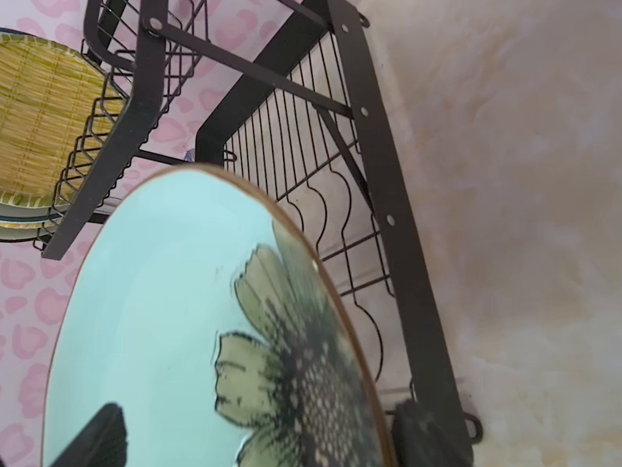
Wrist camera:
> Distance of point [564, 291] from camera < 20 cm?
No
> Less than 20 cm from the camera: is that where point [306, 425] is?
Yes
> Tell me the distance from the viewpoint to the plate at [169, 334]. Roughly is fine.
About 17 cm
